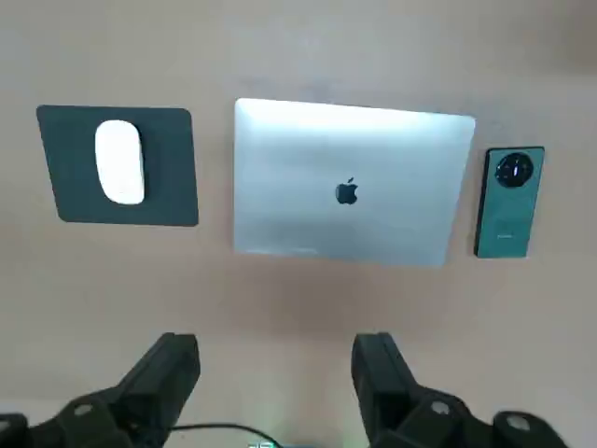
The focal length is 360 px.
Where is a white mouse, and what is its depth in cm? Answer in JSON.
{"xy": [118, 158], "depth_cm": 48.0}
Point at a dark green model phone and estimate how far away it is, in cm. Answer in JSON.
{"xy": [513, 168], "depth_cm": 47.5}
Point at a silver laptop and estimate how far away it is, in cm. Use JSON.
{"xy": [347, 182], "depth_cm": 48.9}
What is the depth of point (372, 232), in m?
0.51
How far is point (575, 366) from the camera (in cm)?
58.6
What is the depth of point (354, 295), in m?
0.55
